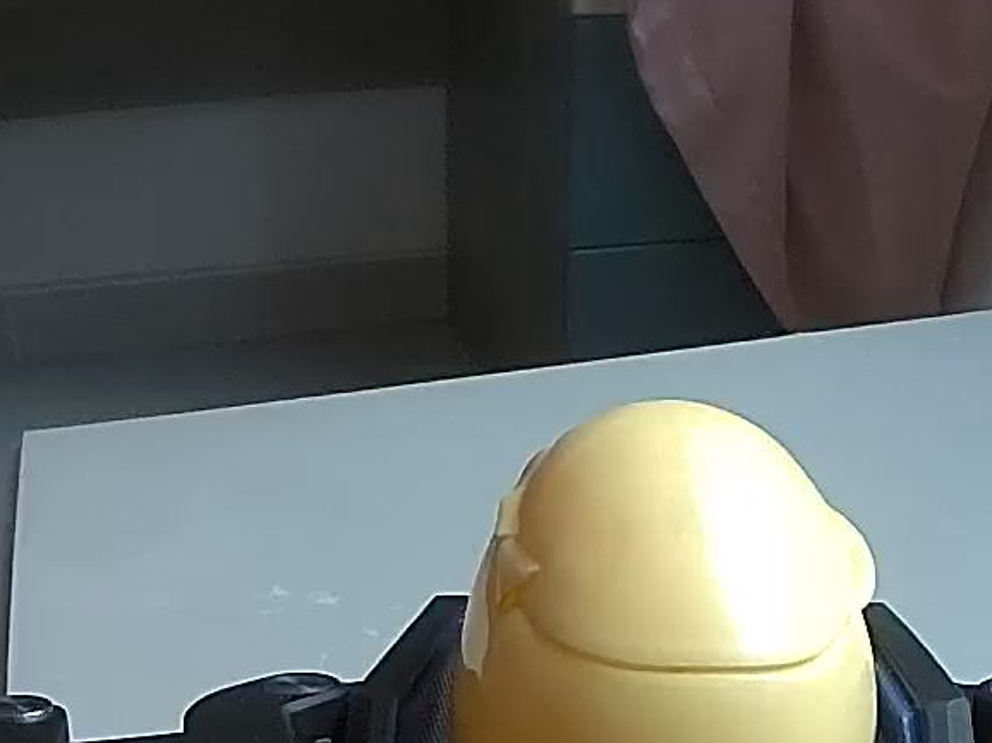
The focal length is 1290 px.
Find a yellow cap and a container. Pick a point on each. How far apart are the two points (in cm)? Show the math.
Yellow cap: at (683, 546), depth ≈ 10.4 cm
Container: at (663, 680), depth ≈ 10.0 cm
Difference across the image ≈ 1.0 cm
Depth difference = 10.4 − 10.0 = 0.4 cm
Straight-line distance = √(difference across the image² + depth difference²) = √(1.0² + 0.4²) = 1.1 cm
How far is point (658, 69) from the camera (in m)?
1.11
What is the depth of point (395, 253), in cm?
167.3
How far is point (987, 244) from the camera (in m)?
1.25
